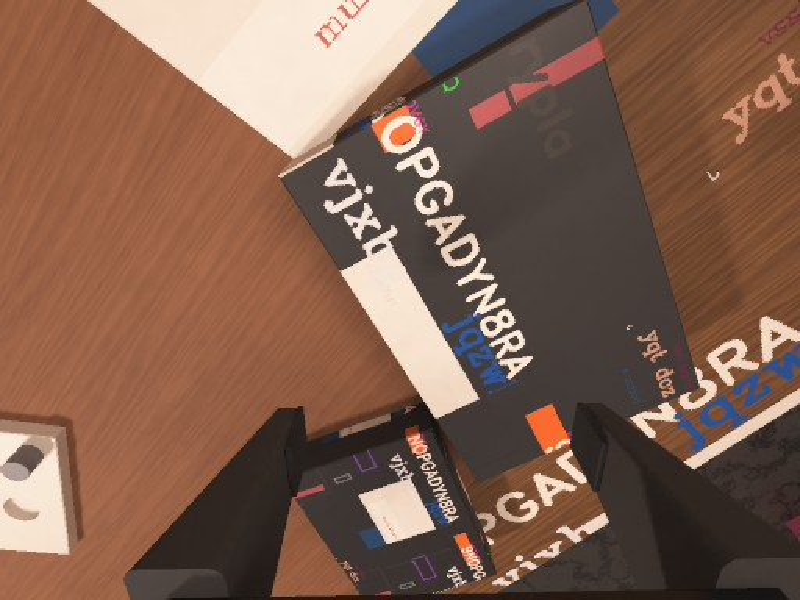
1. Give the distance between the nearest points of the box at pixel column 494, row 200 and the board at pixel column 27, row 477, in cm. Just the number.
17.0
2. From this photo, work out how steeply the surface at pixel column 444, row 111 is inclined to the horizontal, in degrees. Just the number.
0
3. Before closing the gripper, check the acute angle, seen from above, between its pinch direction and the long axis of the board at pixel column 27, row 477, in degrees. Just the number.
77
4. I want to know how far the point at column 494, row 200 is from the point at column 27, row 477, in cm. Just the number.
24.7
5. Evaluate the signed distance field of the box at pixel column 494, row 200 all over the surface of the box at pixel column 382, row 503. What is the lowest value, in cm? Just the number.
0.7
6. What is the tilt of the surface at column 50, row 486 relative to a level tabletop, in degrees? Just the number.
0
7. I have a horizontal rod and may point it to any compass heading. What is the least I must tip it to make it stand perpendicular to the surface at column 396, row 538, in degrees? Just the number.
90
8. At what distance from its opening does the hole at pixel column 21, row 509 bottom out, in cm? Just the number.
0.4
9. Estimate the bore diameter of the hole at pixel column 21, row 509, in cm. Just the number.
1.7
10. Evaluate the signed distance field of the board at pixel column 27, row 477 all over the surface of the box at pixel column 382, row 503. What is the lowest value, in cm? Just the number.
10.9
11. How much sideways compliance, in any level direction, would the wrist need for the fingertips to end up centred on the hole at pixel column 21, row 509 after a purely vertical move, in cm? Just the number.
23.2
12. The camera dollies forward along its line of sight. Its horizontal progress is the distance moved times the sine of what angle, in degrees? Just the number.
26
